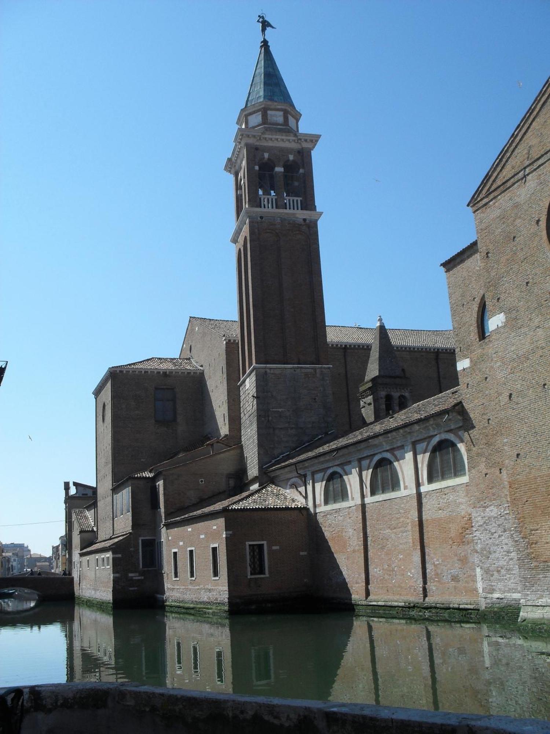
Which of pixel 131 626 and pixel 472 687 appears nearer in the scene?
pixel 472 687

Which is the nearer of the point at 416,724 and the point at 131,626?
the point at 416,724

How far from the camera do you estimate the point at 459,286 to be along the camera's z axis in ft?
54.4

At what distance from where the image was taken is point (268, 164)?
106ft

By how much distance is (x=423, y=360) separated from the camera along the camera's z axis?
36.5 metres

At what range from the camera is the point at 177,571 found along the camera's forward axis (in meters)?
26.8

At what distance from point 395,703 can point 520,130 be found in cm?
1108

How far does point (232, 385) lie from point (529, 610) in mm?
21716

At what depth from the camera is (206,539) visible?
23.7m

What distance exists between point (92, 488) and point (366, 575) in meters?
40.6

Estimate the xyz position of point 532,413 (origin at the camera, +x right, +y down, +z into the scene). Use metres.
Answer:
(4.80, 0.87, 13.22)

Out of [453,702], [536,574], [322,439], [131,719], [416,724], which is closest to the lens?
[416,724]

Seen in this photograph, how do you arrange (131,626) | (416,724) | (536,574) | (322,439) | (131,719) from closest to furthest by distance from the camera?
(416,724) < (131,719) < (536,574) < (131,626) < (322,439)

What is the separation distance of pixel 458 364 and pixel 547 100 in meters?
5.74

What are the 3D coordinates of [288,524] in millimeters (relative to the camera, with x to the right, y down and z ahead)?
(428, 5183, 23312)

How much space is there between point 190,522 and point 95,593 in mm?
10917

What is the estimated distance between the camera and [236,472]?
30000 mm

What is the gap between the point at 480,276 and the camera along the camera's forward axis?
15.9 m

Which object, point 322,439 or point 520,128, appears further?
point 322,439

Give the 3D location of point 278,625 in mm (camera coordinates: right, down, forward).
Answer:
(98, 6613, 18109)

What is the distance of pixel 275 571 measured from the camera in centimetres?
2247

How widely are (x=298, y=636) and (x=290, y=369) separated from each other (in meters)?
15.0

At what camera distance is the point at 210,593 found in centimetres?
2295
